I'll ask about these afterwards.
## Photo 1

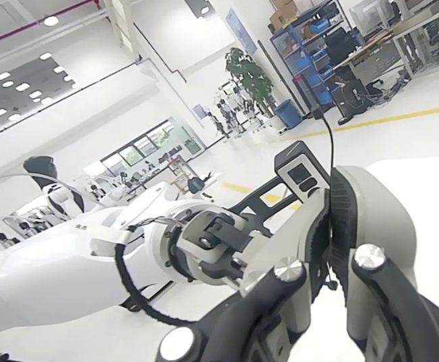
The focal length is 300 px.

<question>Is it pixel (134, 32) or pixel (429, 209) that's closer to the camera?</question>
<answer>Pixel (429, 209).</answer>
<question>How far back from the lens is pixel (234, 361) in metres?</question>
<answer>0.07 metres.</answer>
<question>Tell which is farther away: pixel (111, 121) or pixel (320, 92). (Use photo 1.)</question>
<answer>Pixel (111, 121).</answer>
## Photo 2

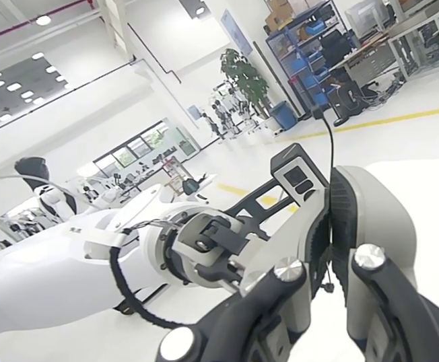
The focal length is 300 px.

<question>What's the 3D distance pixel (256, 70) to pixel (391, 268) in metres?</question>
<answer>5.48 metres.</answer>
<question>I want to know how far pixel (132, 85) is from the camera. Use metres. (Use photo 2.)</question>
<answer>7.33 metres.</answer>
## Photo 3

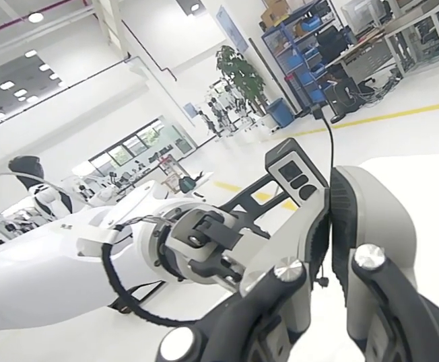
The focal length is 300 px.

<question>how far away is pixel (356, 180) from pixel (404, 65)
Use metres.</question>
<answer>4.51 metres.</answer>
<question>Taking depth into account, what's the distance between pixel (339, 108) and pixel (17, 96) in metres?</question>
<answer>6.15 metres.</answer>
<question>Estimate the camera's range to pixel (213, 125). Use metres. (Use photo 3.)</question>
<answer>6.79 metres.</answer>
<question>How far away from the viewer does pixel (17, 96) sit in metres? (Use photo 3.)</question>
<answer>7.31 metres.</answer>
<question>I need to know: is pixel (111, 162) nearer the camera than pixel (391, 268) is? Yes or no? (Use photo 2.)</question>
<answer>No.</answer>
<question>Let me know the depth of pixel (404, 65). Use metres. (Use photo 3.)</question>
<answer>3.54 metres.</answer>
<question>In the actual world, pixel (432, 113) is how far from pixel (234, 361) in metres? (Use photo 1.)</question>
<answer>2.99 metres.</answer>
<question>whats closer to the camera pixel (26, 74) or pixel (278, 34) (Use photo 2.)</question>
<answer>Pixel (278, 34).</answer>
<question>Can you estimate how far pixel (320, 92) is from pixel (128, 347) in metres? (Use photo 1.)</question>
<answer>3.91 metres.</answer>
